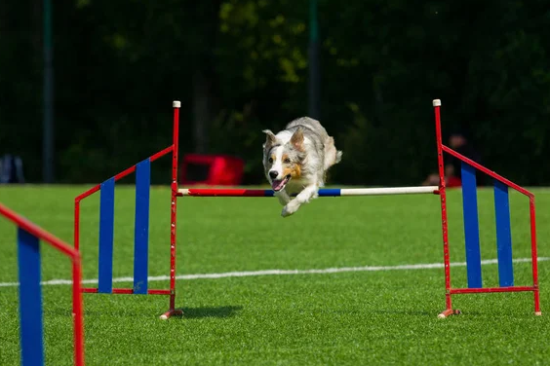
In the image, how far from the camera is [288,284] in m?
21.4

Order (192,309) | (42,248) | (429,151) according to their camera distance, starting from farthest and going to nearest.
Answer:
(429,151) > (42,248) > (192,309)

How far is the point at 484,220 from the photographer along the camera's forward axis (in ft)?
124

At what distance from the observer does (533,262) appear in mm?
16638

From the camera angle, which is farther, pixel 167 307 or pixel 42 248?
pixel 42 248

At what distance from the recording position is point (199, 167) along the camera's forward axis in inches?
2532

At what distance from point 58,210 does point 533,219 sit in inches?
1126

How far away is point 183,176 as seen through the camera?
64629 mm

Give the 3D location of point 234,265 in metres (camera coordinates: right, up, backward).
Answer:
(-0.47, -0.96, -25.14)

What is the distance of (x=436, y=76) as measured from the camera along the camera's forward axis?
6693 cm

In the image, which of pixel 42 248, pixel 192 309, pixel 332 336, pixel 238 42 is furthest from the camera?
pixel 238 42

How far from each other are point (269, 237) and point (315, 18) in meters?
33.8

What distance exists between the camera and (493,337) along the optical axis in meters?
14.7

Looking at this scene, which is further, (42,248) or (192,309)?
(42,248)

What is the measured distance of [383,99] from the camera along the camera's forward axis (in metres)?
70.8

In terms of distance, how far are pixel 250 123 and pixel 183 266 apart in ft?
176

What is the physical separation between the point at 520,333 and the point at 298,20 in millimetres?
59723

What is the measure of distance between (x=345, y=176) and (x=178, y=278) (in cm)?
4429

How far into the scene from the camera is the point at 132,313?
17861mm

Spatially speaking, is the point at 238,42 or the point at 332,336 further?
the point at 238,42

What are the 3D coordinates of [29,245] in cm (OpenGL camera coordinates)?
(-108, -28, -948)

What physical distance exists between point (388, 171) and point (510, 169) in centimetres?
388

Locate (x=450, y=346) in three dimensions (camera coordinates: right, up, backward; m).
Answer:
(1.15, -1.07, -14.12)
